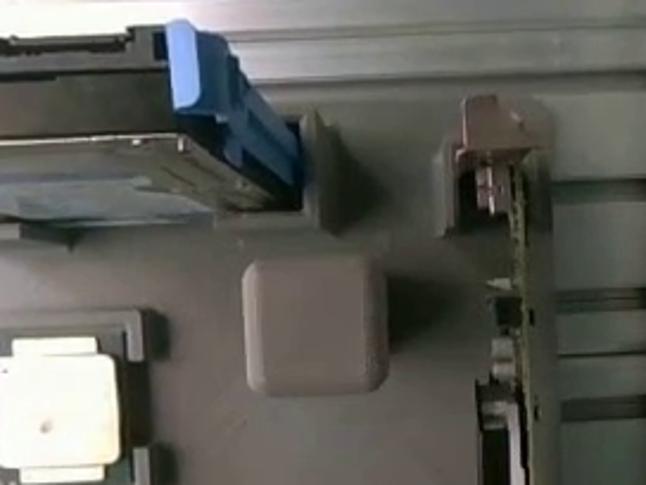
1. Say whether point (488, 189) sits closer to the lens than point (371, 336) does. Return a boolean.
False
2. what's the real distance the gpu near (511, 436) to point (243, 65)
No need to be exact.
Around 17 cm
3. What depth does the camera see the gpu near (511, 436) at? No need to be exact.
Around 25 cm
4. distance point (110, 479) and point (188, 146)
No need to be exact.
Around 17 cm
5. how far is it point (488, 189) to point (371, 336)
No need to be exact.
Around 8 cm
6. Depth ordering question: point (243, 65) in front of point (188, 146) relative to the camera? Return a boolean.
False
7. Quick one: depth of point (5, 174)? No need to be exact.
Around 23 cm
